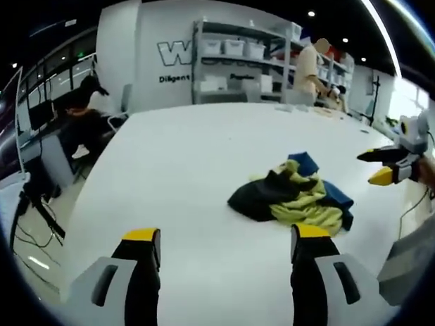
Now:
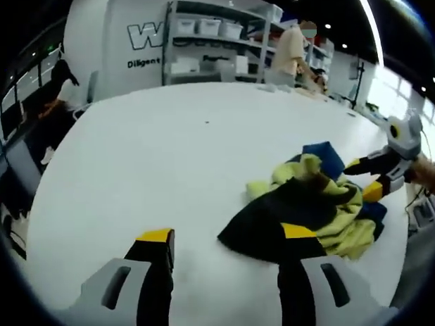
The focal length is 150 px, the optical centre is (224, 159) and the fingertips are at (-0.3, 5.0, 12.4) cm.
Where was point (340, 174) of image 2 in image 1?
[312, 174]
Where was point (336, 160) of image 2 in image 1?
[311, 164]
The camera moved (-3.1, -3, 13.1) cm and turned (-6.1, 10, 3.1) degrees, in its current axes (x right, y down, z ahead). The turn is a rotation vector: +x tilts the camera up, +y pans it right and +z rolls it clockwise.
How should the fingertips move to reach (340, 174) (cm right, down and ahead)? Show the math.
Same point in image 1: (312, 174)
Lens distortion: too large to triangulate
Estimated depth ~ 16.3 cm
Right of the camera ~ 16.3 cm
Down from the camera ~ 2.2 cm
From the fingertips = (right, down, depth) - fingertips = (16.3, 2.2, 16.3) - (-0.3, 5.0, 12.4) = (16.6, -2.8, 3.9) cm
Is that point where the fingertips would close? no
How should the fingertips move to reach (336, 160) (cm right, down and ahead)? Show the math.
Same point in image 1: (311, 164)
Lens distortion: too large to triangulate
Estimated depth ~ 17.3 cm
Right of the camera ~ 16.2 cm
Down from the camera ~ 0.3 cm
From the fingertips = (right, down, depth) - fingertips = (16.2, 0.3, 17.3) - (-0.3, 5.0, 12.4) = (16.5, -4.7, 4.9) cm
Is that point where the fingertips would close? no
